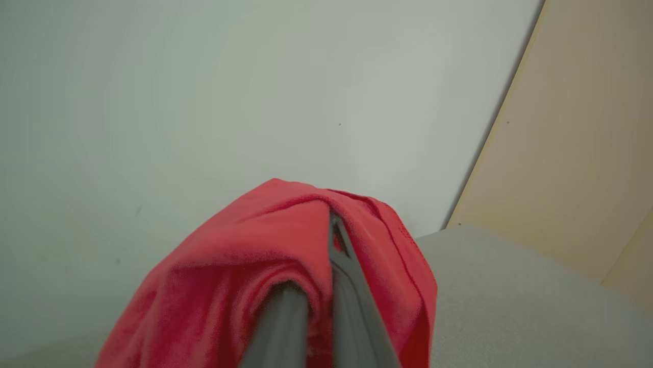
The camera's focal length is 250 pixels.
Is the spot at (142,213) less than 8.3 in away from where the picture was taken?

no

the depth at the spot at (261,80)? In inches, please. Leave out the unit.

15.2

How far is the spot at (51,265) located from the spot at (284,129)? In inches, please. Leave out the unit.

15.5

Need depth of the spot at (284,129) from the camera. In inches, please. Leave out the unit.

17.4

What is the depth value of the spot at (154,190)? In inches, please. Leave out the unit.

14.1

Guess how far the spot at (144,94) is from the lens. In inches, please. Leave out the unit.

12.2

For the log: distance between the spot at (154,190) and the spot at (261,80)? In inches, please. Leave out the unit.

9.1

